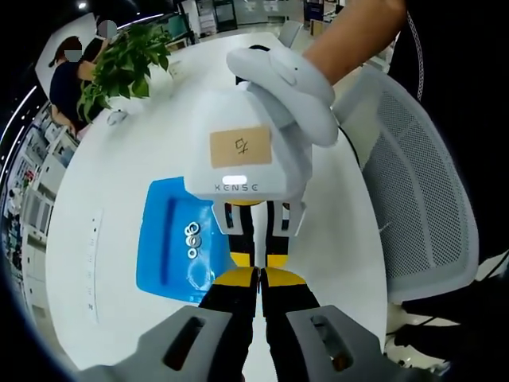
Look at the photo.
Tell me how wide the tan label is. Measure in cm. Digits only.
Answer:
1.5
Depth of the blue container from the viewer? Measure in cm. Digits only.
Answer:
21.0
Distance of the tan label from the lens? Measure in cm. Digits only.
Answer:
6.5
